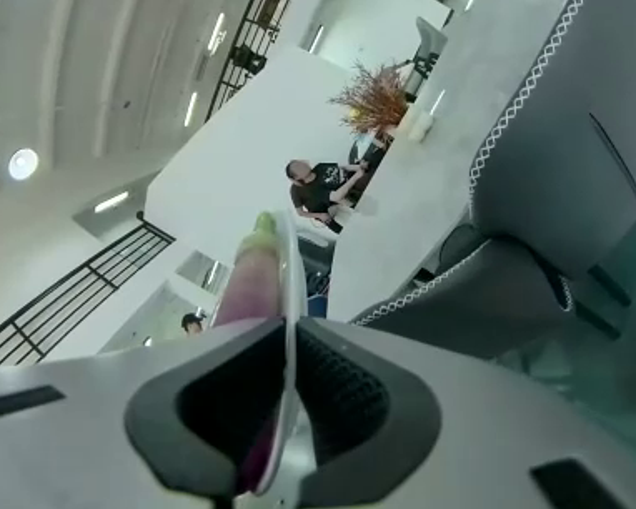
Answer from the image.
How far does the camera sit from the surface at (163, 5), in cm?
325 cm

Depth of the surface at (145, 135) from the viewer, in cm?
562 cm

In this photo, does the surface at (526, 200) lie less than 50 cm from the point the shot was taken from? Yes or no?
Yes

